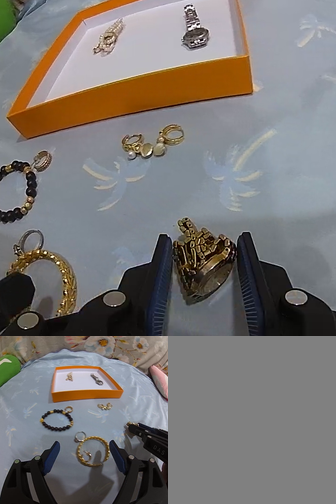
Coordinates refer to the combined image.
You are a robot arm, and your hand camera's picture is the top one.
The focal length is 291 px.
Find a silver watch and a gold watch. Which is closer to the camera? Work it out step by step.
Silver watch: pixel (194, 28), depth: about 25.2 cm
Gold watch: pixel (203, 262), depth: about 12.0 cm
Comparison: 12.0 < 25.2
Closer to the camera: gold watch
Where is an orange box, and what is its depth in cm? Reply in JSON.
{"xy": [133, 101], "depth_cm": 19.8}
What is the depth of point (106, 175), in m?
0.182
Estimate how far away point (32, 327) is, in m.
0.061
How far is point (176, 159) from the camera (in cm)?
17.6
